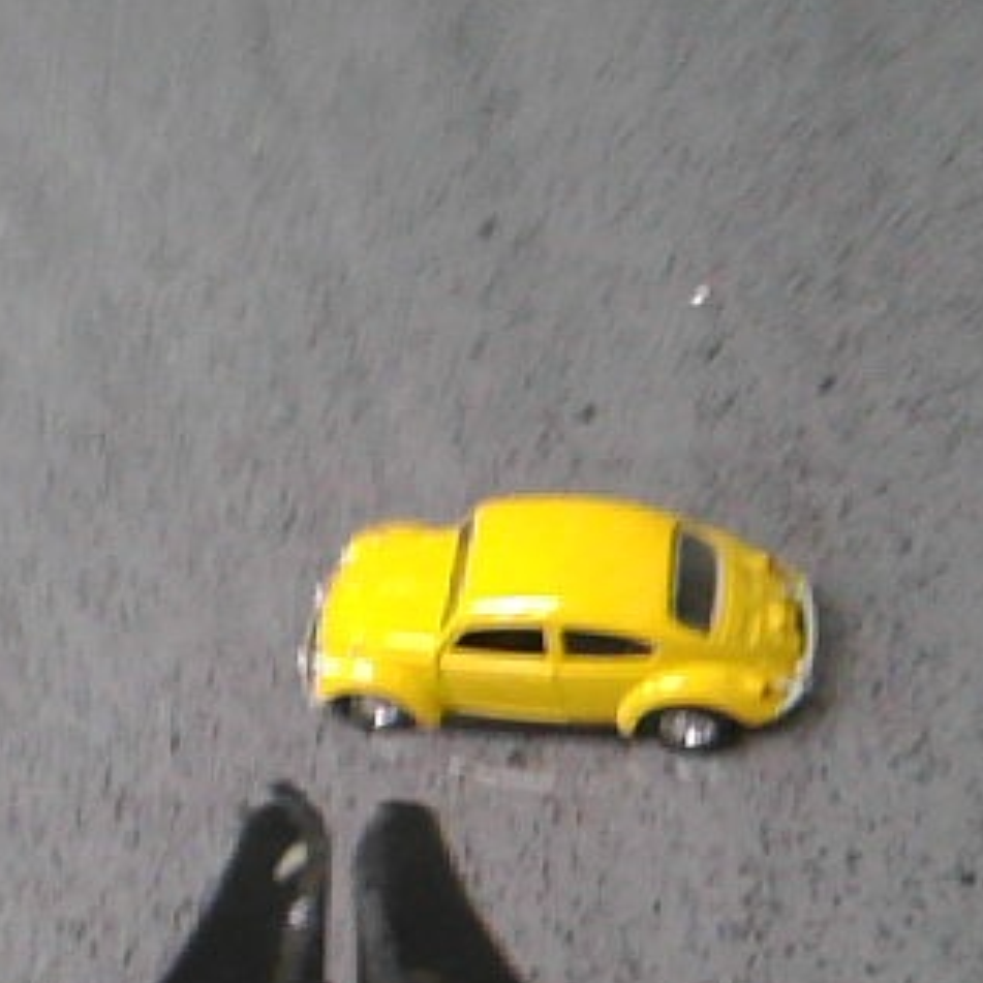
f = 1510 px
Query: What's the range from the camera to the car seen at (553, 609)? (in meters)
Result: 0.314 meters
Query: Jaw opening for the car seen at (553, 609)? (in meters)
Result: 0.050 meters
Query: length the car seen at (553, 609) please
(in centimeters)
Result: 11.0 centimeters
